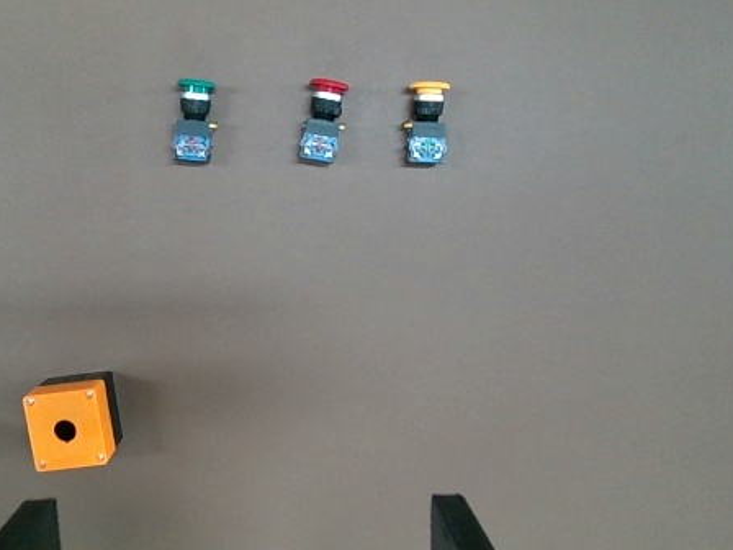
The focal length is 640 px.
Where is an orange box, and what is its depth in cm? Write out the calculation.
Location: (71, 413)
Edges: (65, 377), (80, 466)
Apparent span = sqrt((80 - 65)**2 + (466 - 377)**2) = 90 px
Real span ~ 8.9 cm
Depth = focal length * real span / apparent span = 640 * 8.9 / 90 = 63.3 cm
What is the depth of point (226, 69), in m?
0.63
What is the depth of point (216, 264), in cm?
65.2
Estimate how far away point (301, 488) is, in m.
0.69
